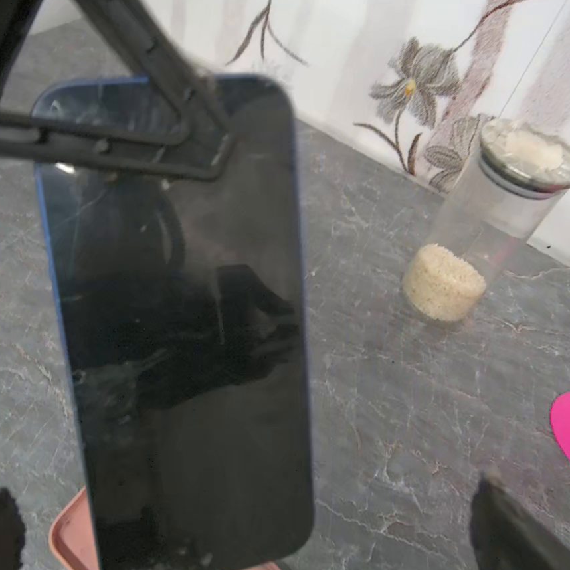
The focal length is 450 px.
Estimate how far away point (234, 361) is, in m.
0.142
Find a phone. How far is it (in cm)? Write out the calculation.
Location: (173, 260)
Edges: (66, 355), (303, 319)
Size in pixels = √((303 − 66)² + (355 − 319)²) = 240 px
Actual size ≈ 7.2 cm
Distance from the camera = focal length × actual size / size in pixels = 450 × 7.2 / 240 = 13.5 cm
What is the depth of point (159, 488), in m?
0.143
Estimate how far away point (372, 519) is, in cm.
29.2
